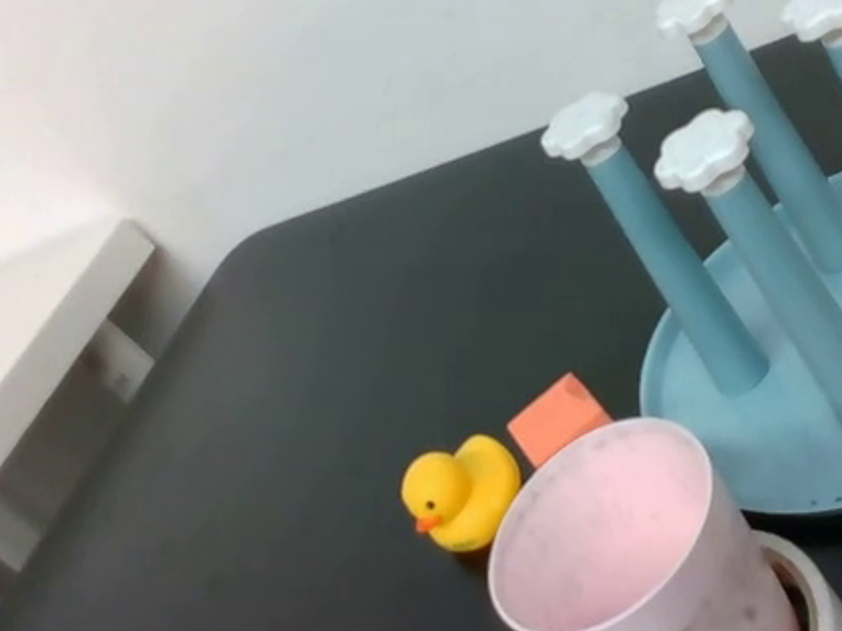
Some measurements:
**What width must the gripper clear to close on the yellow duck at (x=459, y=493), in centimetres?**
approximately 4.5 centimetres

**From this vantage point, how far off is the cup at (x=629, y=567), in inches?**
approximately 15.2 inches

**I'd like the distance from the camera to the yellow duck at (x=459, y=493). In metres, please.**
approximately 0.485 metres

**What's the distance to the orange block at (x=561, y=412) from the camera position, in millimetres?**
approximately 470 millimetres

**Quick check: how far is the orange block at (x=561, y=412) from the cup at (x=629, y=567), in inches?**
approximately 3.8 inches

